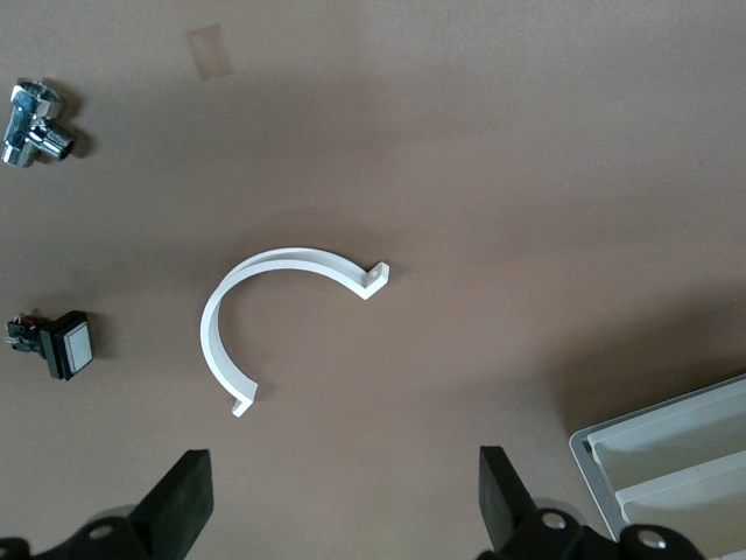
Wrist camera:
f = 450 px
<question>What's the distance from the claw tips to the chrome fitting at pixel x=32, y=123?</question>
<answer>306 mm</answer>
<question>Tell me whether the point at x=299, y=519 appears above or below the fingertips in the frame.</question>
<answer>below</answer>
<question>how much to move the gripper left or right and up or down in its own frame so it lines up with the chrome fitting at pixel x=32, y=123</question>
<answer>218 mm left, 157 mm up</answer>
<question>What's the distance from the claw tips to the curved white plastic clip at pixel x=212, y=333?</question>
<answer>253 mm</answer>
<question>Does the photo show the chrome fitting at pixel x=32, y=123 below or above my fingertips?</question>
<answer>above</answer>
